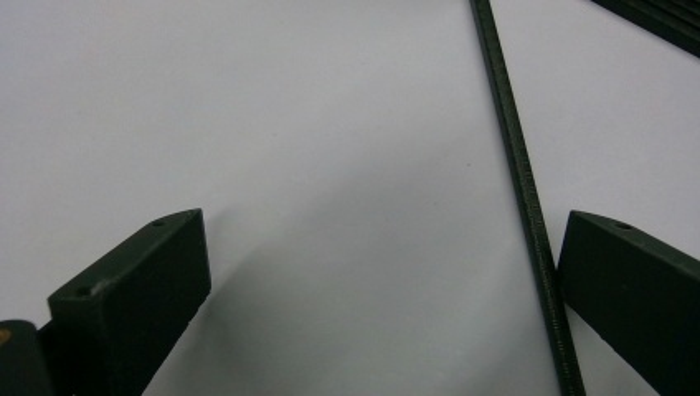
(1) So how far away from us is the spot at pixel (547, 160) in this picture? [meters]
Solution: 0.112 m.
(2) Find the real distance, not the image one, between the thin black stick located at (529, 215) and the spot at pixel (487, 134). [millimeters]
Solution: 29 mm.
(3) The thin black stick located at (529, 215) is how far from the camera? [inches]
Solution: 4.1 in.
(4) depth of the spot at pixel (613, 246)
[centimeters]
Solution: 7.1 cm.
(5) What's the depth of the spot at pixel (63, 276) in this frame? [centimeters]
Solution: 10.5 cm.
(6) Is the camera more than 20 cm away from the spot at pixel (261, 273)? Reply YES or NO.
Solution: NO.
